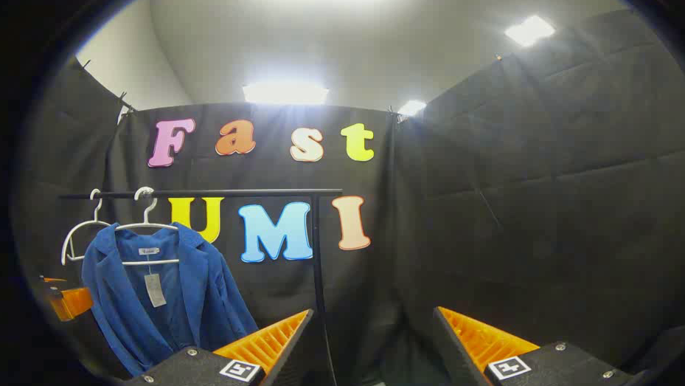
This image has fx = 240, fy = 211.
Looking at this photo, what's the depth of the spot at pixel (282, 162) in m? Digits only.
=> 1.26
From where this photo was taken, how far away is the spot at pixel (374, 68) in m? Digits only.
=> 2.66
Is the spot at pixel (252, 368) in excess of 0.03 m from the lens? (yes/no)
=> Yes.
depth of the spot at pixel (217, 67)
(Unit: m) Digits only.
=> 2.40
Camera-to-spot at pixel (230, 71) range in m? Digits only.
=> 2.57
